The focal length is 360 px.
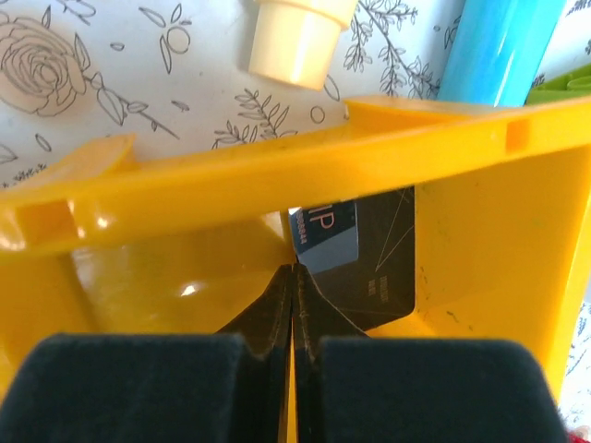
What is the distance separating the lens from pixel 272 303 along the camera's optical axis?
10.1cm

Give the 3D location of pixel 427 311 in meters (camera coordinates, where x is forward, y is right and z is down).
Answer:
(0.171, 0.062, 0.041)

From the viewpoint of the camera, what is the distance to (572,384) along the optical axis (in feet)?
0.92

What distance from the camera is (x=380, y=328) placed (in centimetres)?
17.7

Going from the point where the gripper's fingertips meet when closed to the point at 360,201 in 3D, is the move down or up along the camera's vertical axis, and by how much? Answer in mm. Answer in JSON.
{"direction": "up", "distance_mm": 29}

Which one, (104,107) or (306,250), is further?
(306,250)

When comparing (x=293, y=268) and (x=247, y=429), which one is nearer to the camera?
(x=247, y=429)

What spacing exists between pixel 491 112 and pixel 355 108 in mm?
58

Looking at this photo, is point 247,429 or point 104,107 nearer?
point 247,429

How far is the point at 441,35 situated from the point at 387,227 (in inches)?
3.20

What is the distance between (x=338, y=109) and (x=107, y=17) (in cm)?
8.3

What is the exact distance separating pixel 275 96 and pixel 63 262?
96 mm

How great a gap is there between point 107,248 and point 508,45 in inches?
6.33

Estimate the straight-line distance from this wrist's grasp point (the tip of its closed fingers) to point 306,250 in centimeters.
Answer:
1.1

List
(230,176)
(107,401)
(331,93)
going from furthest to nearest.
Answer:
(331,93), (230,176), (107,401)

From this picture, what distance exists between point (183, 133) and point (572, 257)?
0.415 feet

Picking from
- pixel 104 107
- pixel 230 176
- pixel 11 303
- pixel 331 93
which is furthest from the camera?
pixel 331 93

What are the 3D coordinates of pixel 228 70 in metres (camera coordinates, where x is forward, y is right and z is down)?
(0.125, -0.023, -0.054)

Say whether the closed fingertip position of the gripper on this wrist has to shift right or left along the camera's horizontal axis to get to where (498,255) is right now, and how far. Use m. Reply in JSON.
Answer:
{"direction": "right", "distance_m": 0.069}

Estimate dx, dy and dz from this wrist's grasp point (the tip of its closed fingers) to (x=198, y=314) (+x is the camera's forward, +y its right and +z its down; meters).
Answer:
(0.004, -0.040, 0.018)

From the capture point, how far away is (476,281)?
0.438 ft

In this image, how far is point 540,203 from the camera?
10.0cm

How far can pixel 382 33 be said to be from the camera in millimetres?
137

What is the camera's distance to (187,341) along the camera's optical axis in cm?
3.3

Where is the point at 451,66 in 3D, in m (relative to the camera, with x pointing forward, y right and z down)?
(0.140, 0.060, -0.062)

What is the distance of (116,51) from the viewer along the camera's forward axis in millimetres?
113

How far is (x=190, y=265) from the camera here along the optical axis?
5.70 inches
